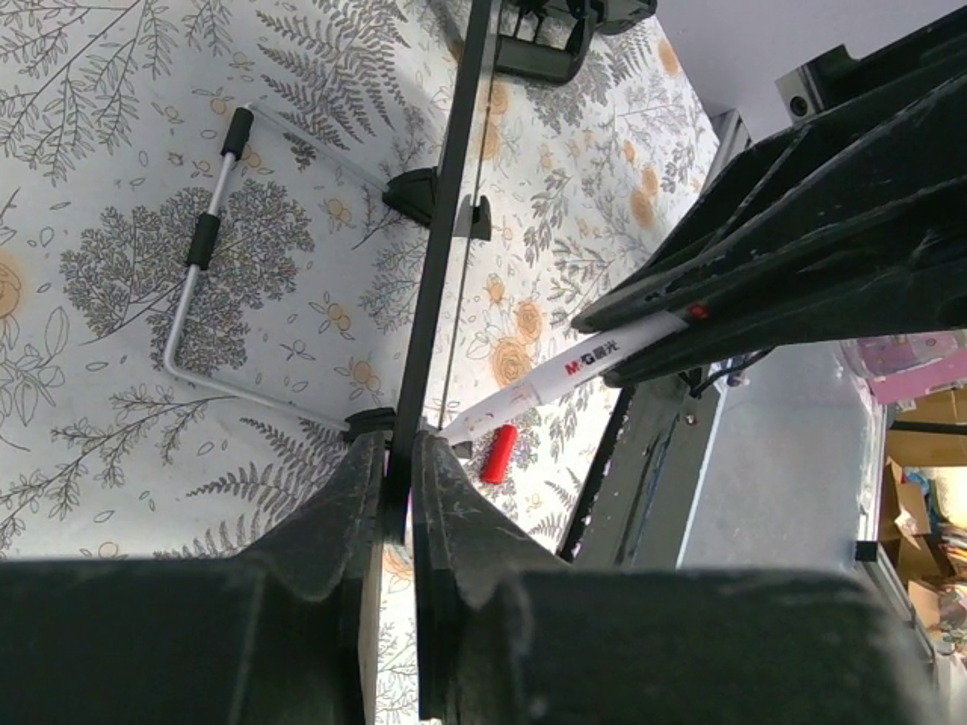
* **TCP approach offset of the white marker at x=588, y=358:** 1.1 inches.
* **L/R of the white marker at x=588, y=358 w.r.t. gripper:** Right.
